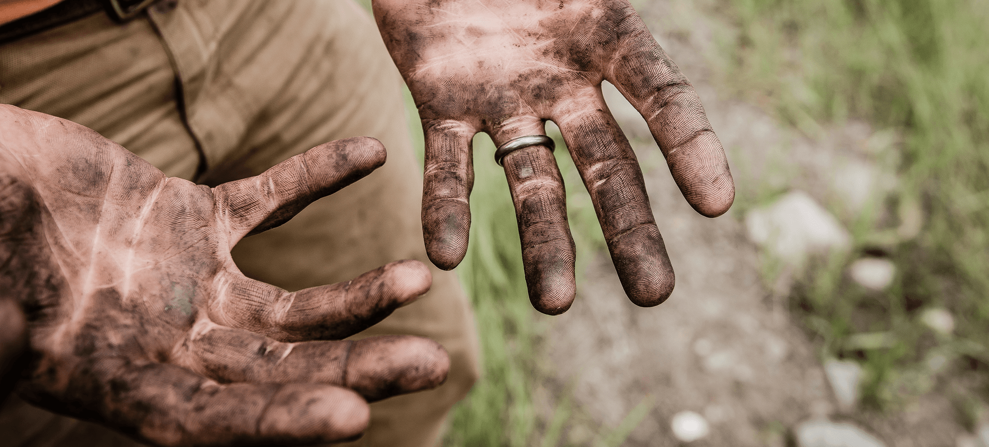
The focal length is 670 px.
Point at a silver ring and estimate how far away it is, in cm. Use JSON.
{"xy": [522, 145], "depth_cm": 23.6}
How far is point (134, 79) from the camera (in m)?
0.23
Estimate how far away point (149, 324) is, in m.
0.18
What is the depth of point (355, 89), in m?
0.29
